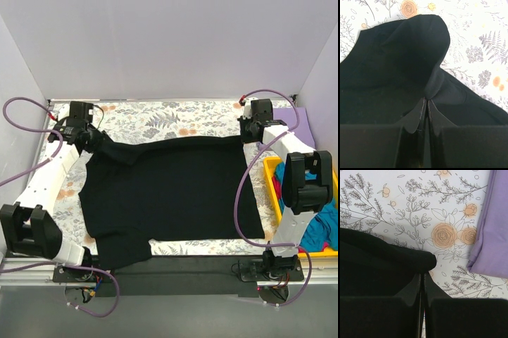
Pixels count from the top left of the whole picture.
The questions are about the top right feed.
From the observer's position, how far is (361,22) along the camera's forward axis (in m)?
0.271

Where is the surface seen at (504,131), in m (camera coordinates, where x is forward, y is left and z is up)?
(0.032, -0.019, -0.011)

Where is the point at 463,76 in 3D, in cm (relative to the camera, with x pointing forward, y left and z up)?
(39.9, -11.4, 2.3)

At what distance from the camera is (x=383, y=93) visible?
30.9 cm

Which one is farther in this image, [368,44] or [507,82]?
[507,82]

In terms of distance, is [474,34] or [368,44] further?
[474,34]

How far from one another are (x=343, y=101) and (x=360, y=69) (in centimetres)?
7.5

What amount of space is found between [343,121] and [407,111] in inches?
5.41

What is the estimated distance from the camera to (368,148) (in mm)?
30

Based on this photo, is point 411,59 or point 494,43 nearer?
point 411,59

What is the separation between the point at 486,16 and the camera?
38.6 cm

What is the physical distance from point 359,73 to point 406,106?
126 millimetres

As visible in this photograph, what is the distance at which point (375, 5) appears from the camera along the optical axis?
0.274 meters

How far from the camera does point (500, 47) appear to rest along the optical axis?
0.432m

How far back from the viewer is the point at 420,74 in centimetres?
31.7

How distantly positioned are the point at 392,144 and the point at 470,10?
16.23 inches

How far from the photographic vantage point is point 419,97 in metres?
0.337
